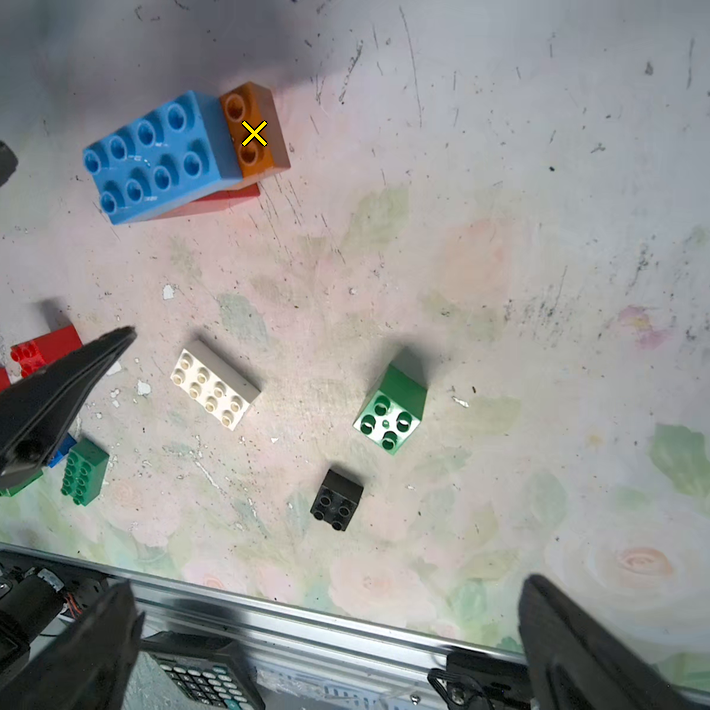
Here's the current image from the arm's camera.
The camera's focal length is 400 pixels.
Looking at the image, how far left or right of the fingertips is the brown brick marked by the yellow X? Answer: left 29mm
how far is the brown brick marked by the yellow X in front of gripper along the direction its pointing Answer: 133mm
